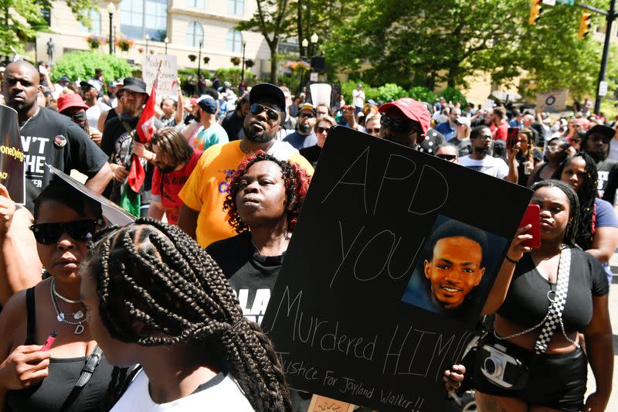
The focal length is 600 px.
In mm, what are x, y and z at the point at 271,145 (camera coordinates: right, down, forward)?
(-255, -410, 4051)

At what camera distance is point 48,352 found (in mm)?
2053

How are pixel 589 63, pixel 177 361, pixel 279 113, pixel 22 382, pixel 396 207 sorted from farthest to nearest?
pixel 589 63, pixel 279 113, pixel 396 207, pixel 22 382, pixel 177 361

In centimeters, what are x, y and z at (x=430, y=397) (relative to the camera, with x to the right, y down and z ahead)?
(53, 83, 259)

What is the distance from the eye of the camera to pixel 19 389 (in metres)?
2.13

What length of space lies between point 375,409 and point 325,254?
696 millimetres

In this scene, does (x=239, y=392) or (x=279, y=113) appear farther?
(x=279, y=113)

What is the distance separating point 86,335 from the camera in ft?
7.54

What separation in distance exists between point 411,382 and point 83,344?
1344mm

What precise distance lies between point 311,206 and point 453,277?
664mm

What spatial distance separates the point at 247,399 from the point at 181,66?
2462 inches

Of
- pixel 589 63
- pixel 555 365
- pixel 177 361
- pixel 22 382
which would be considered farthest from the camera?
pixel 589 63

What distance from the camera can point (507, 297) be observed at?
327cm

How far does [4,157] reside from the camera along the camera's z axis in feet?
10.0

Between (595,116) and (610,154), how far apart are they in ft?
35.5

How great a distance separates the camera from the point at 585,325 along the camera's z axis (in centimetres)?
324

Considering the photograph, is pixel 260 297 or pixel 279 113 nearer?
pixel 260 297

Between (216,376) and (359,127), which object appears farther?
(359,127)

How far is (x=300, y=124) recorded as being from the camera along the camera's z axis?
25.6 feet

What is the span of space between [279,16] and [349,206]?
35370 mm

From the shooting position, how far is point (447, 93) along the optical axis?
97.6 ft

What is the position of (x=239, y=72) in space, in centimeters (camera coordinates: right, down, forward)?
(-589, -1126, 5019)

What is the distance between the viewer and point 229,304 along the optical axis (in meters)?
1.62
